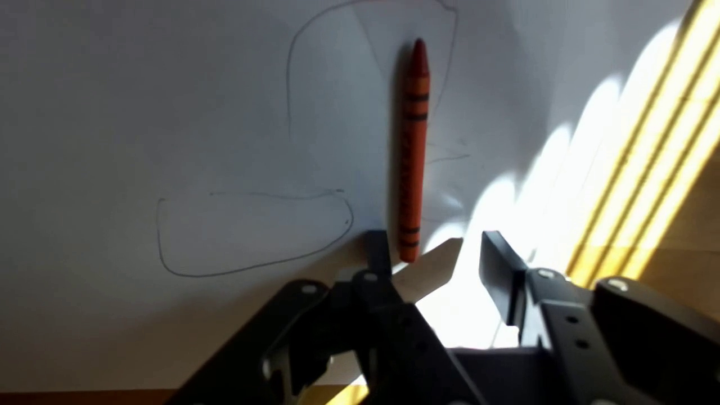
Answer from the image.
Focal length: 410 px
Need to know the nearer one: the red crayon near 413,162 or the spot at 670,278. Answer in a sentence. It's the red crayon near 413,162.
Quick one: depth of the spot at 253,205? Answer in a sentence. I'd estimate 0.147 meters.
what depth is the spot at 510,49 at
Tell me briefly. Roughly 0.140 meters from the viewpoint.
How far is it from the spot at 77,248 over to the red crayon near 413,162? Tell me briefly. Just about 0.120 meters.
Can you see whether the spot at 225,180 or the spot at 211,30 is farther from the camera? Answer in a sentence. That's the spot at 225,180.
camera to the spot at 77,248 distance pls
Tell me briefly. Around 0.142 meters.
